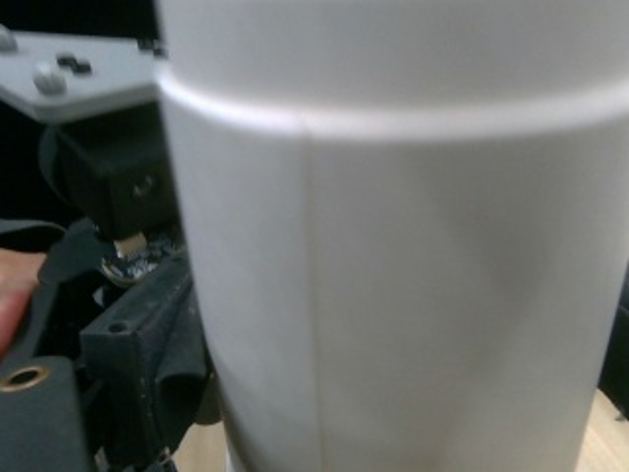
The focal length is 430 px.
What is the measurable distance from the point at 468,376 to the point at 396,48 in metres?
0.05

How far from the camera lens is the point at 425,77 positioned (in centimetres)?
4.6

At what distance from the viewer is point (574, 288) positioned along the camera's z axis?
2.30 inches

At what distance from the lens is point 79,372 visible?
0.07 metres

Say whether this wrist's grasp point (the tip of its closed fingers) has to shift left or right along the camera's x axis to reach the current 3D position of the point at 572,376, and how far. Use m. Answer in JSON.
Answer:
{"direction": "right", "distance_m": 0.022}

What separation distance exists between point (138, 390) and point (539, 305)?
0.198 ft

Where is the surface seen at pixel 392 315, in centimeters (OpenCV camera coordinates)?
(1.1, 1.1, 5.8)

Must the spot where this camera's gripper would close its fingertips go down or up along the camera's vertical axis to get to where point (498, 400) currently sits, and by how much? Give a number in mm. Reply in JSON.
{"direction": "down", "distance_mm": 18}

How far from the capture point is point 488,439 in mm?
64

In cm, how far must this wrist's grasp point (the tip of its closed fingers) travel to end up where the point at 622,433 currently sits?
18.4

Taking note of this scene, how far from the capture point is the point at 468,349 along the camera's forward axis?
0.06 meters

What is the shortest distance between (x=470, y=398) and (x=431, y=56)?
48 mm

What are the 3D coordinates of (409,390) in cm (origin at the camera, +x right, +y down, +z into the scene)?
(1.4, 2.3, 6.2)

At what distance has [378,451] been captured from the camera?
65mm

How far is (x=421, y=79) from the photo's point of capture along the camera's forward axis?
0.152 feet

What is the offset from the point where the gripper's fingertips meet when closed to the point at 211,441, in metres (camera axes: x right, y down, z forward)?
(-0.076, 0.109, 0.134)

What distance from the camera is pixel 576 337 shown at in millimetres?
62

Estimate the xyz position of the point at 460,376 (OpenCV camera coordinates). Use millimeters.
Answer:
(21, 21, 61)

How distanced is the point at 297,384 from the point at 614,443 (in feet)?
0.70

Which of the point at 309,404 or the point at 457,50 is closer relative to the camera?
the point at 457,50

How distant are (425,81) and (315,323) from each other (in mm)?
35

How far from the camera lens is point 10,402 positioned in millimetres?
62

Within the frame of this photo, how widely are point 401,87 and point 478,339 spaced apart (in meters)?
0.04
